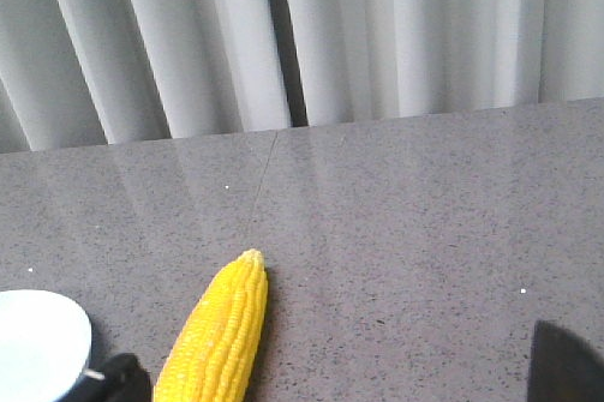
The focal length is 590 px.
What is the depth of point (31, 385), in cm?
40.9
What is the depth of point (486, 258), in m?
0.47
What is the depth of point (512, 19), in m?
0.65
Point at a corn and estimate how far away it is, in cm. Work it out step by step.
Pixel: (198, 393)
Edge pixels: (176, 344), (252, 366)
Apparent span = sqrt((252 - 176)^2 + (366 - 344)^2) = 79 px
True span: about 4.8 cm
Distance from the camera = focal length * true span / apparent span = 590 * 4.8 / 79 = 35.8 cm
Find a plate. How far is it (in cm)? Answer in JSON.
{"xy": [22, 340], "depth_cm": 44.9}
